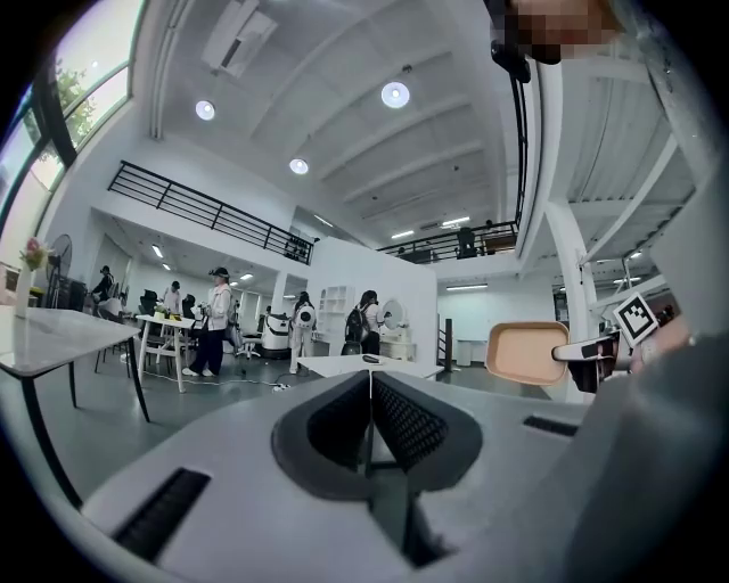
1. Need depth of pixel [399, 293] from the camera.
10.5 feet
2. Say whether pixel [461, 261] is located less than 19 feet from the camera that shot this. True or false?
true
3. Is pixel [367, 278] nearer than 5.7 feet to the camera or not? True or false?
false
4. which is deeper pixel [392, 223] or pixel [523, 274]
pixel [392, 223]
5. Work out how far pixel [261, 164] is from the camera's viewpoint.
13.2 feet
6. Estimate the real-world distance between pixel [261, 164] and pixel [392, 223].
19.3 feet
